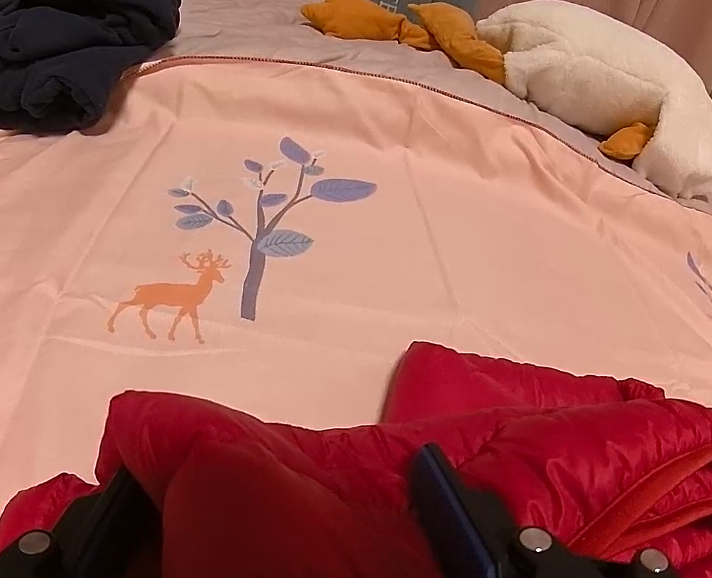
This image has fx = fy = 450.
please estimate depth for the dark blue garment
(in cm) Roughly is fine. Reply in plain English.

The camera depth at the dark blue garment is 30 centimeters.

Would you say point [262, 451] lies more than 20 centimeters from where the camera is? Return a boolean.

False

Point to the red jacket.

[616, 483]

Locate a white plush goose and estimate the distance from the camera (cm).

[602, 83], 54 centimeters

